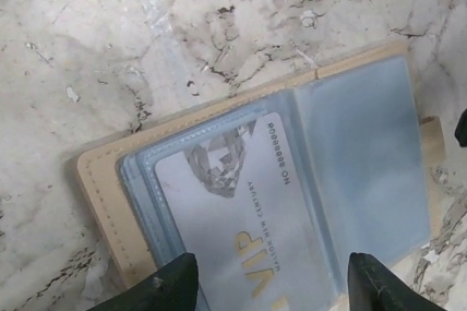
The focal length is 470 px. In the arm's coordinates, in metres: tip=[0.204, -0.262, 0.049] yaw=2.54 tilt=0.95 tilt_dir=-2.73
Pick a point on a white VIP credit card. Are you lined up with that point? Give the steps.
White VIP credit card: at (228, 179)
Where the gripper would land if lowered straight down: (227, 248)
Gap right in the image ≈ 0.001 m
Gap up in the image ≈ 0.025 m
Image right, in the arm's axes = (cos(yaw), sin(yaw)) = (cos(2.54), sin(2.54)) = (-0.824, 0.566)
Image up, in the arm's axes = (-sin(yaw), cos(yaw)) = (-0.566, -0.824)
Move = gap right × image right + gap up × image up = 0.001 × (-0.824, 0.566) + 0.025 × (-0.566, -0.824) = (-0.015, -0.020) m
Target = tip + move = (0.204, -0.262) + (-0.015, -0.020) = (0.189, -0.282) m
Length of the move = √((-0.015)² + (-0.020)²) = 0.025 m
Lined up (within 0.02 m)? 0.025 ≥ 0.02, so no
